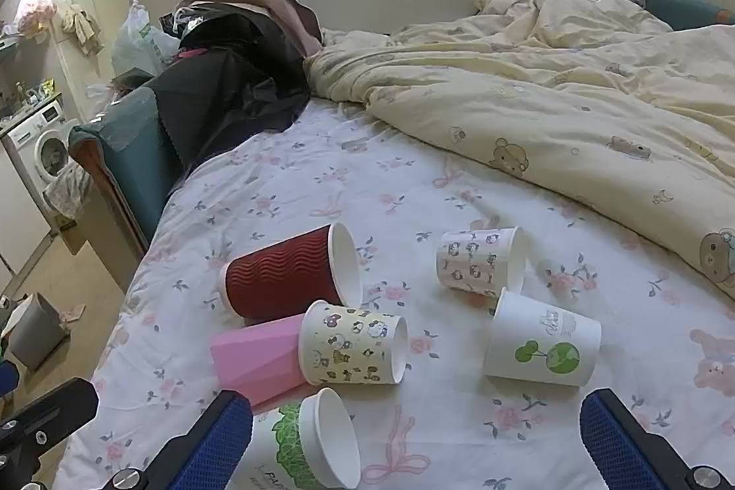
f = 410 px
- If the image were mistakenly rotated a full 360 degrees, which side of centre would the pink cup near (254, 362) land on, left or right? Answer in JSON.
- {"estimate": "left"}
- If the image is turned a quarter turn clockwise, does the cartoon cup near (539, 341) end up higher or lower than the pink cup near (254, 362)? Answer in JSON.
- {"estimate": "lower"}
